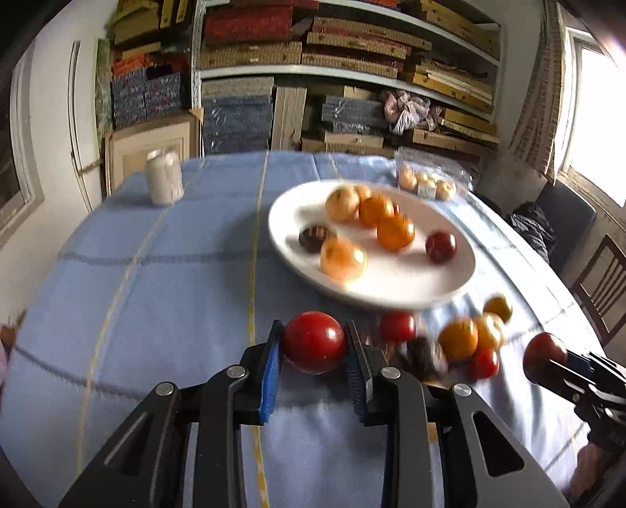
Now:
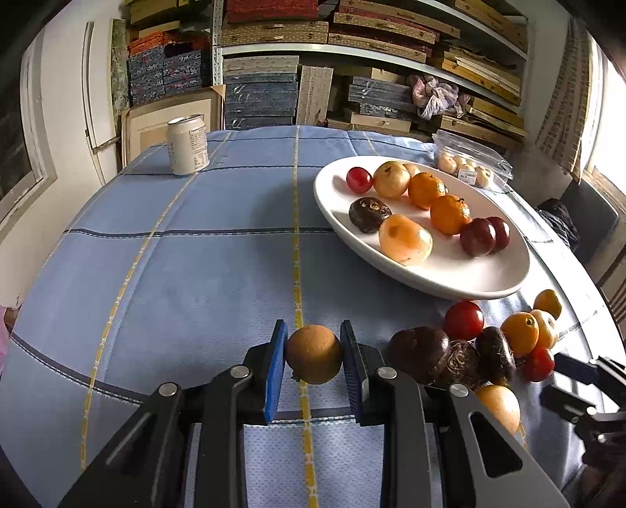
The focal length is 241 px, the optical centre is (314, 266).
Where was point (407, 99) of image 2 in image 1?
[379, 115]
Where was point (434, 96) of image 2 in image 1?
[406, 111]
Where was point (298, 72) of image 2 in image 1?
[273, 94]
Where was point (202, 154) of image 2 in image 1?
[177, 186]
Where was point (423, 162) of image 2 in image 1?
[384, 181]
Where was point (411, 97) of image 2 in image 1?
[383, 113]
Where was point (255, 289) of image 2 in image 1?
[217, 306]
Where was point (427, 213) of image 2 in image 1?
[374, 233]
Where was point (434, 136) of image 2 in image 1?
[396, 154]
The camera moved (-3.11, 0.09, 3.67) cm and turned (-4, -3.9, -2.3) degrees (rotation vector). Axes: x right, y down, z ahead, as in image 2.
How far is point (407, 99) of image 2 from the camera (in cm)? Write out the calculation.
Same point in image 1: (379, 115)
Lens distortion: too large to triangulate
Estimated depth ≈ 102.3 cm
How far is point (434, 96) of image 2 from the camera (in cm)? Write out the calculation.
Same point in image 1: (406, 111)
Lens distortion: too large to triangulate
Estimated depth ≈ 91.4 cm
